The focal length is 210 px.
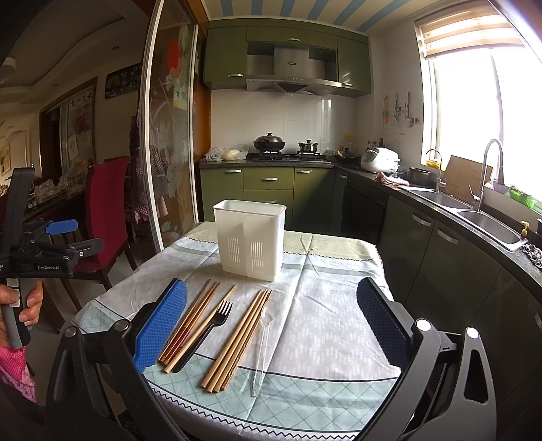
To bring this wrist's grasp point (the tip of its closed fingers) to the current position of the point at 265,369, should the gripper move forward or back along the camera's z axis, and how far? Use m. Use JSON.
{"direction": "forward", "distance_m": 0.123}

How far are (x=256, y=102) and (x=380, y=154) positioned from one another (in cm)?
147.3

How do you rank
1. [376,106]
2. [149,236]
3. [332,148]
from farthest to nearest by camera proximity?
[332,148]
[149,236]
[376,106]

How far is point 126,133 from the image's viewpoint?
206.9 centimetres

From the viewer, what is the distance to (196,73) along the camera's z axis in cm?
145.9

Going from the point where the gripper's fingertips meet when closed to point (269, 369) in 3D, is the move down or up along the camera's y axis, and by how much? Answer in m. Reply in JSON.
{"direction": "down", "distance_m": 0.175}

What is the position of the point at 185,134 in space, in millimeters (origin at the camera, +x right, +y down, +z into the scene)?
(-654, -693, 1430)

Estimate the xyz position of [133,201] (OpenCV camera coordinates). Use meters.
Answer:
(-0.963, -0.159, 1.260)

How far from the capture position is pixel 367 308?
3.83 inches

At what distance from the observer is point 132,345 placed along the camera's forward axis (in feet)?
0.205

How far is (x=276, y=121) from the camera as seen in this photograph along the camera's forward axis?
2.196 metres

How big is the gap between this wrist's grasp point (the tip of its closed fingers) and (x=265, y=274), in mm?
324

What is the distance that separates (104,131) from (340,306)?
3.242 metres

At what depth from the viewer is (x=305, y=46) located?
154.5 cm

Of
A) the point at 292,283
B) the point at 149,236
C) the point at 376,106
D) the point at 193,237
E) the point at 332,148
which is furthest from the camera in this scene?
the point at 332,148

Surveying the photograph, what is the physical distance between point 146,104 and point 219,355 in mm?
1022

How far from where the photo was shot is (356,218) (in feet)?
4.930

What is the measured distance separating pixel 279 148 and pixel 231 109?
771 millimetres

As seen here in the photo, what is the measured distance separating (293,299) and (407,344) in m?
0.352

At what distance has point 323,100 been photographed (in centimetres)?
212.0

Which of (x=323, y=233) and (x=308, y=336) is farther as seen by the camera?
(x=323, y=233)

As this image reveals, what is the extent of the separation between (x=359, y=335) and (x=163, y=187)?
46.72 inches

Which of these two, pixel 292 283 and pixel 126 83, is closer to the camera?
pixel 292 283

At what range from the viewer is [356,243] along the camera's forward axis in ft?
2.010

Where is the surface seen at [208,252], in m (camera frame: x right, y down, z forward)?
(-0.169, 0.078, 0.563)

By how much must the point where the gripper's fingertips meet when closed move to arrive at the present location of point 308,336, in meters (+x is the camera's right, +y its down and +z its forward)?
(0.065, 0.150, 0.179)

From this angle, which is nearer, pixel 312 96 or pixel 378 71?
pixel 378 71
